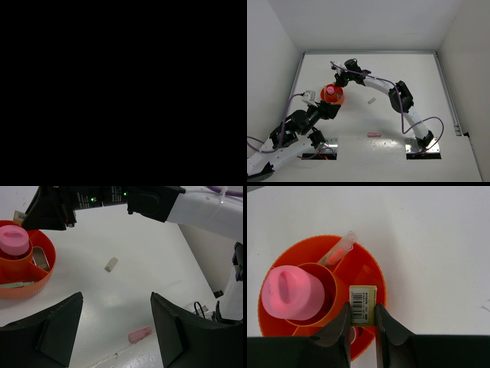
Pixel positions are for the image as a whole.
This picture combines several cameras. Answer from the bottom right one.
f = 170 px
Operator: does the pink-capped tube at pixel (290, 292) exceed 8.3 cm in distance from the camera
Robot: Yes.
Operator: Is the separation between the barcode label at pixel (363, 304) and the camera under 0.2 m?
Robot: Yes.
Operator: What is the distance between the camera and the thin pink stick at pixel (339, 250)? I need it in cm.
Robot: 18.1 cm.
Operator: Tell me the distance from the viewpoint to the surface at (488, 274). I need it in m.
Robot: 0.249 m.
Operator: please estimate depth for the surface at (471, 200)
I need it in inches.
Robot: 11.3 in.
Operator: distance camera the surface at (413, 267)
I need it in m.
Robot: 0.270 m.
